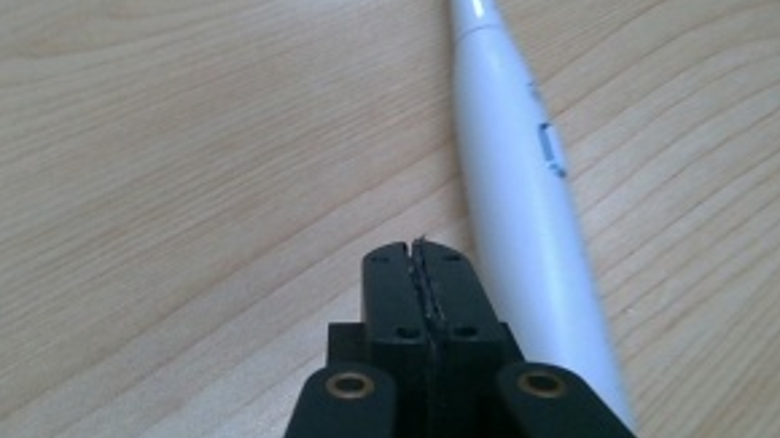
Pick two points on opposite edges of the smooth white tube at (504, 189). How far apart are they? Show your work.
Physical size ≈ 2.3 cm
Edges: (469, 199), (563, 175)
Size in the image = sqrt((563 - 469)^2 + (199 - 175)^2) = 97 px
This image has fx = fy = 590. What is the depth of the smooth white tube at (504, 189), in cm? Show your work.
Distance = focal length * physical size / size in the image = 590 * 2.3 / 97 = 14.0 cm
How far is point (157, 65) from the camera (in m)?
0.180
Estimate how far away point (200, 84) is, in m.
0.177
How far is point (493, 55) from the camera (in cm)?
15.5
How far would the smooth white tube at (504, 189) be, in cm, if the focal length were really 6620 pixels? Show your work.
Distance = focal length * physical size / size in the image = 6620 * 2.3 / 97 = 157.0 cm
